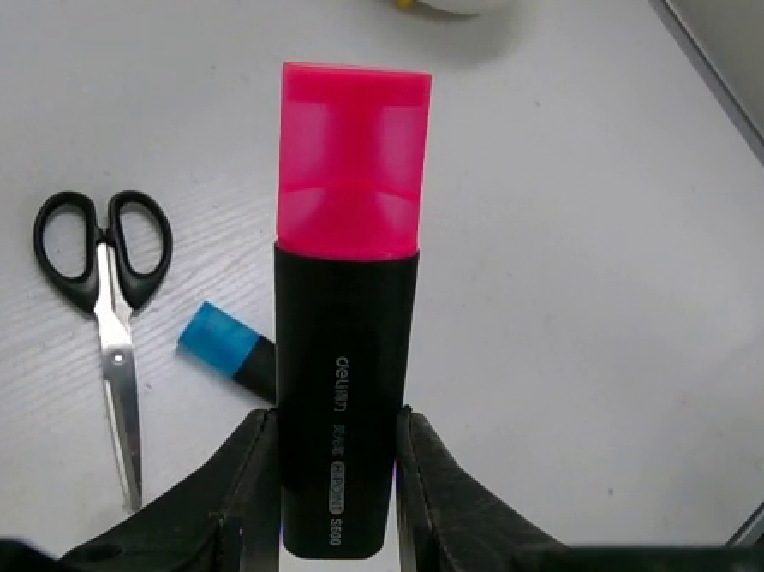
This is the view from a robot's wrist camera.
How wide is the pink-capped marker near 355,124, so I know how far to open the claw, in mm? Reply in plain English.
About 26 mm across.

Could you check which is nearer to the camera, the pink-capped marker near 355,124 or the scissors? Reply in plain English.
the pink-capped marker

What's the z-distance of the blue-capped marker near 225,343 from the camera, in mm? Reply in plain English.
The blue-capped marker near 225,343 sits about 322 mm away.

